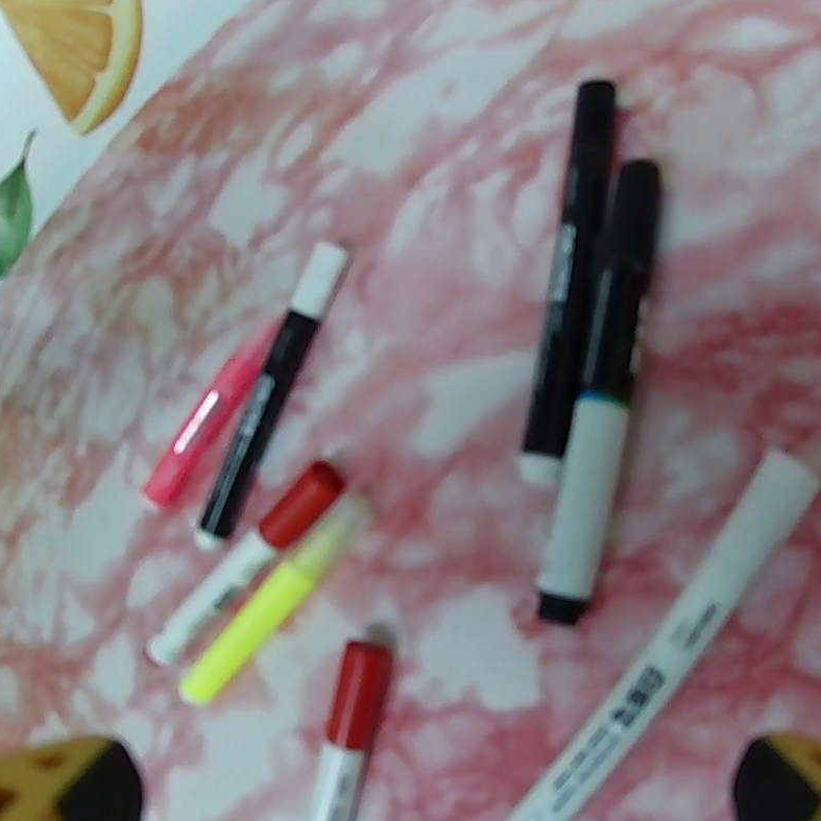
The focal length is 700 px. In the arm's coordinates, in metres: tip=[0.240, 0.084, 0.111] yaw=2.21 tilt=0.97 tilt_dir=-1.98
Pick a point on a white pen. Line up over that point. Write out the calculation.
White pen: at (656, 657)
Where the gripper would land: (680, 728)
Error right in the image: about -0.002 m
Error up in the image: about 0.020 m
Image right, in the arm's axes = (cos(yaw), sin(yaw)) = (cos(2.21), sin(2.21)) = (-0.597, 0.803)
Image up, in the arm's axes = (-sin(yaw), cos(yaw)) = (-0.803, -0.597)
Move = error right * image right + error up * image up = -0.002 * (-0.597, 0.803) + 0.020 * (-0.803, -0.597) = (-0.015, -0.014) m
New position = tip + move = (0.240, 0.084) + (-0.015, -0.014) = (0.225, 0.070) m
Distance to move = sqrt((-0.015)^2 + (-0.014)^2) = 0.021 m
Lined up before moving (within 0.02 m)? 0.021 >= 0.02, so no
